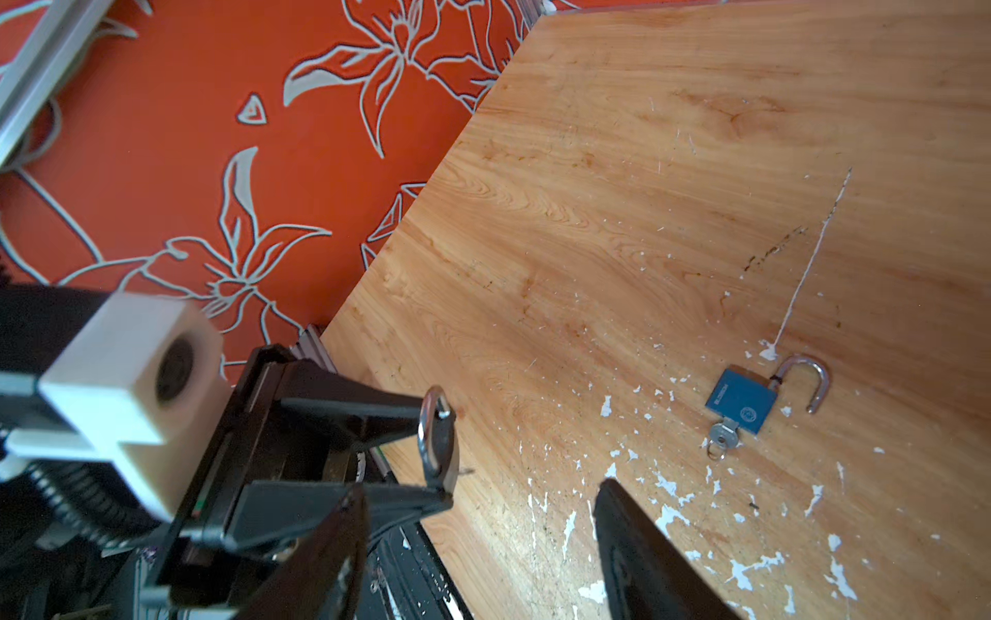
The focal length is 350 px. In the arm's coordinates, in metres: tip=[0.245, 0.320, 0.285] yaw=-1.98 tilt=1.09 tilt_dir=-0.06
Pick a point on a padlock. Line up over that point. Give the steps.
Padlock: pixel (741, 399)
Where the gripper would land: (654, 505)
Error right in the picture ≈ 0.083 m
Error up in the picture ≈ 0.069 m
Picture right, in the arm's axes = (cos(yaw), sin(yaw)) = (cos(-1.98), sin(-1.98)) = (-0.398, -0.917)
Picture up, in the arm's axes = (-sin(yaw), cos(yaw)) = (0.917, -0.398)
Move = error right · picture right + error up · picture up = 0.083 · (-0.398, -0.917) + 0.069 · (0.917, -0.398) = (0.030, -0.104) m
New position = tip + move = (0.245, 0.320) + (0.030, -0.104) = (0.275, 0.216) m
Length of the move = √(0.030² + (-0.104)²) = 0.108 m
Already lined up (within 0.02 m)? 0.108 ≥ 0.02, so no
